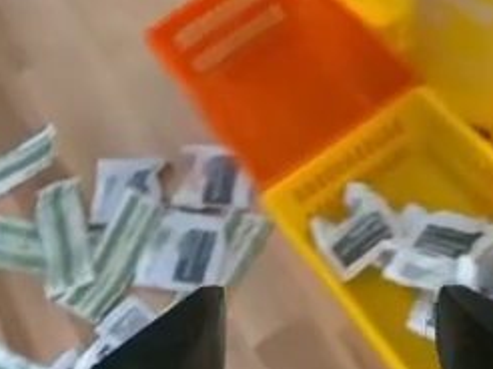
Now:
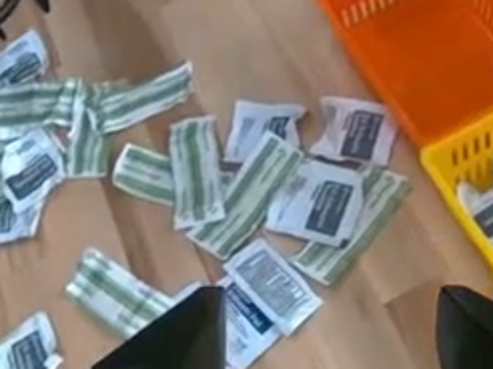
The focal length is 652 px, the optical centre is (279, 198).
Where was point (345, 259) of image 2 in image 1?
hidden
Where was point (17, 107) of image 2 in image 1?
out of view
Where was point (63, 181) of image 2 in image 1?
out of view
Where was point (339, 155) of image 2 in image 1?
[201, 202]
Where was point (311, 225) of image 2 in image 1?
[178, 276]
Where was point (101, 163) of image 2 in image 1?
out of view
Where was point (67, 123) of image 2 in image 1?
out of view
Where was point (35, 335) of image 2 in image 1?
out of view
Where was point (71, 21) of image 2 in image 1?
out of view
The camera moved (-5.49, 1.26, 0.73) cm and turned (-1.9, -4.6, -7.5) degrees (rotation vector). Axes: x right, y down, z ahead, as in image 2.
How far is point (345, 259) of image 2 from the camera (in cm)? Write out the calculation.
Same point in image 1: hidden, so can't triangulate
Depth by eye ≈ 39.0 cm
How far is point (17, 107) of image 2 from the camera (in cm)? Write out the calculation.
Same point in image 1: out of view, so can't triangulate
Depth by eye ≈ 49.1 cm
